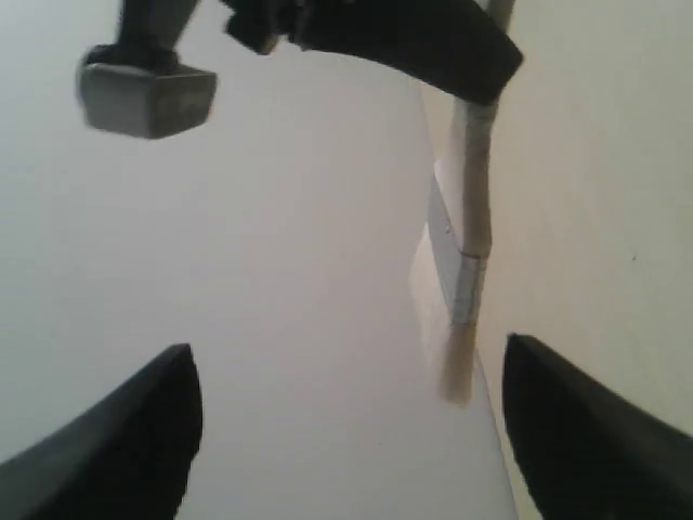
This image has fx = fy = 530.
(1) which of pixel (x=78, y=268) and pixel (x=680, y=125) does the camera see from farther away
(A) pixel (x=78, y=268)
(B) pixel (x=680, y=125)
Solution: A
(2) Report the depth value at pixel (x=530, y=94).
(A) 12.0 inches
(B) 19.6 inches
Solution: B
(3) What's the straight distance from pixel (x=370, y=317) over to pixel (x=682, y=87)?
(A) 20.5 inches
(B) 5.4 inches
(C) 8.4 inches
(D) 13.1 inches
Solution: D
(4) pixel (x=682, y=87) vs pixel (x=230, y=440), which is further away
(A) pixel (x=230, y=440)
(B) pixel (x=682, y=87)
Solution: A
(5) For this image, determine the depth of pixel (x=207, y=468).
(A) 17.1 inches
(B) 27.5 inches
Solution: A
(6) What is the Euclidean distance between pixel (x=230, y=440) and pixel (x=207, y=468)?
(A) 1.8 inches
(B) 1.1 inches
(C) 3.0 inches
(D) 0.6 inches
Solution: B
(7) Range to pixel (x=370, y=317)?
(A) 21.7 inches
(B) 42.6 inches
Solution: A
